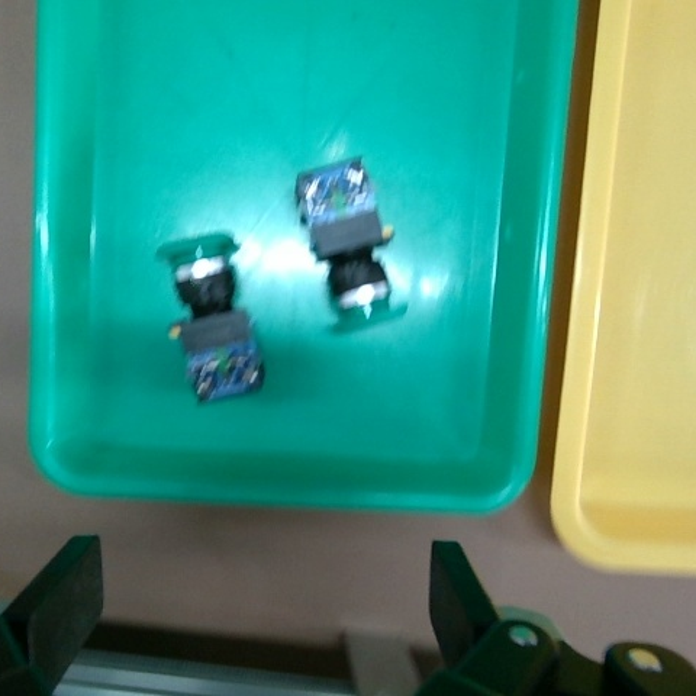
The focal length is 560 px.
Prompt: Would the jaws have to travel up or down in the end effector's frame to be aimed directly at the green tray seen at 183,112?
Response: It's up in the gripper's frame.

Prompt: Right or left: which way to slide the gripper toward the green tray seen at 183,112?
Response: For the green tray seen at 183,112, it's left.

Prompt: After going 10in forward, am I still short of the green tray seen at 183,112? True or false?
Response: false

